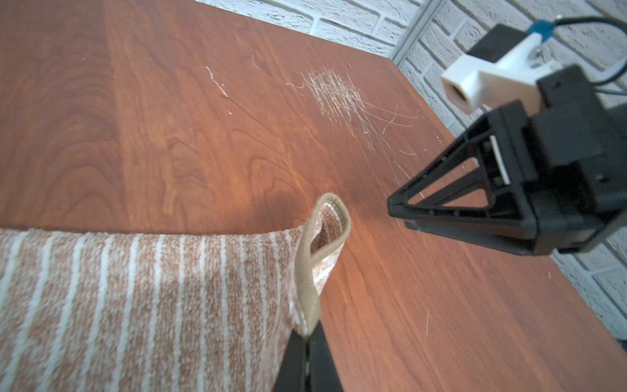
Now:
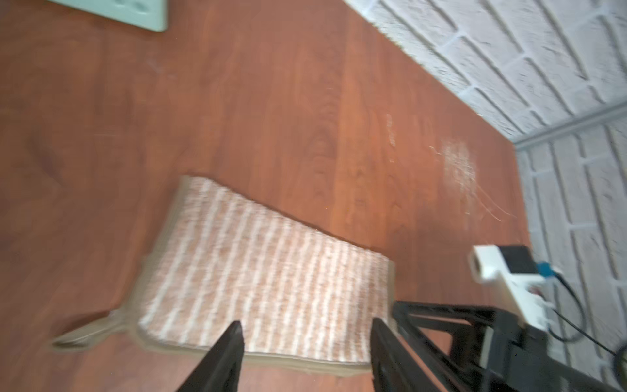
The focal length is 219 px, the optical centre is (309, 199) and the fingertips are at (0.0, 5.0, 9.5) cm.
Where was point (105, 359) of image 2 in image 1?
out of view
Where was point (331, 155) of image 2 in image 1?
[105, 137]
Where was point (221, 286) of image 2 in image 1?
out of view
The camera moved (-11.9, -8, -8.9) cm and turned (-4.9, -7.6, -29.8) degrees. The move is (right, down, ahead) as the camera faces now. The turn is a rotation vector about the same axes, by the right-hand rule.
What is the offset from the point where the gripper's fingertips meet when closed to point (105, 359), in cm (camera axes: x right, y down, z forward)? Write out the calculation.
Same point in image 1: out of view, so can't triangulate
Depth by eye ~ 14.5 cm
Right of the camera ~ -13.5 cm
Down from the camera ~ 9.9 cm
From the fingertips = (right, down, depth) - fingertips = (-13.5, 9.9, 14.5) - (0.0, 5.0, 9.5) = (-13.5, 4.9, 5.0) cm
Would closing now pinch that exact spot? no
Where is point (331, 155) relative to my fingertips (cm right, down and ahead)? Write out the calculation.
Same point in image 1: (105, 137)
Lens distortion: small
Corrected for the turn = (105, 137) rotated by (4.9, 7.6, 29.8) degrees = (202, 41)
Parallax in x = 202 - 331 = -129 px
Pixels from centre = 202 - 309 = -107 px
Depth = (focal length * move right - pixels from centre * move ahead) / parallax = (219 * (-11.9) - (-107) * (-8.9)) / (-129) = (-2606.1 - 952.3) / (-129) = -3558.4 / (-129) = 27.6 cm
Right of the camera ~ 2.7 cm
Down from the camera ~ -5.2 cm
From the fingertips = (right, down, depth) - fingertips = (2.7, -5.2, 27.6) - (0.0, 5.0, 9.5) = (2.7, -10.2, 18.1) cm
Would closing now pinch that exact spot? no
